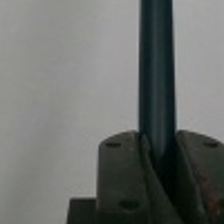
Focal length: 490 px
pixel (184, 158) vs pixel (52, 72), which is further away

pixel (52, 72)

Given pixel (12, 3) and pixel (160, 119), return the one closer to the camera.

pixel (160, 119)

depth from camera for pixel (74, 177)

18.7 cm

Please tell me the depth of pixel (86, 189) as seen from the camera.

18.7 cm

what is distance of pixel (41, 171) to the camera

18.7 cm

